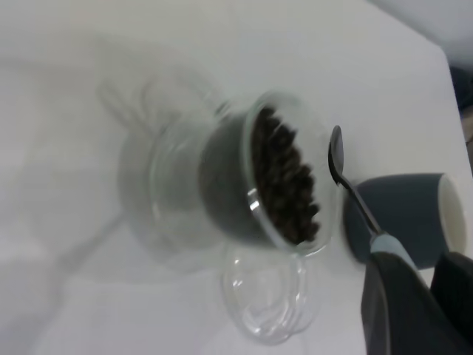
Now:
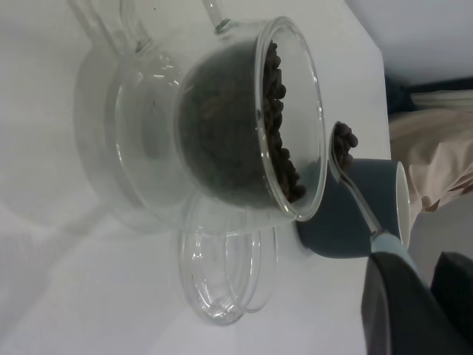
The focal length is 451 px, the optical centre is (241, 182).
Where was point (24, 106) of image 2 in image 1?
[78, 193]
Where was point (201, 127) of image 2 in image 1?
[210, 190]
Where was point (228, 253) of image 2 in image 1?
[270, 280]
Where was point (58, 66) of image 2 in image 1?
[101, 156]
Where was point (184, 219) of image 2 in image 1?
[222, 256]
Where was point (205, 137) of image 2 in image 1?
[214, 198]
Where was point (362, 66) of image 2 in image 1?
[420, 71]
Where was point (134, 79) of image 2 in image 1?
[166, 150]
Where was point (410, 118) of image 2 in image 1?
out of view
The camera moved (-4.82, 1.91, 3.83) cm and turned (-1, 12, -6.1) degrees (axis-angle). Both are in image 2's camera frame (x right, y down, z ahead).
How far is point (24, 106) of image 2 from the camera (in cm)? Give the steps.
Match in image 1: (78, 193)
Lens distortion: small
Corrected for the turn = (78, 193) rotated by (1, -12, 6.1) degrees = (-39, 161)
Parallax in x = -39 - 24 = -63 px
Pixels from centre = -39 - 241 = -280 px
Depth = (focal length * move right - pixels from centre * move ahead) / parallax = (451 * (-4.82) - (-280) * 3.83) / (-63) = (-2173.82 - (-1072.4)) / (-63) = -1101.42 / (-63) = 17.5 cm
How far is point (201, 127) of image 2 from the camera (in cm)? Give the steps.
Match in image 1: (210, 190)
Lens distortion: small
Corrected for the turn = (210, 190) rotated by (1, -12, 6.1) degrees = (112, 174)
Parallax in x = 112 - 201 = -89 px
Pixels from centre = 112 - 241 = -129 px
Depth = (focal length * move right - pixels from centre * move ahead) / parallax = (451 * (-4.82) - (-129) * 3.83) / (-89) = (-2173.82 - (-494.07)) / (-89) = -1679.75 / (-89) = 18.9 cm
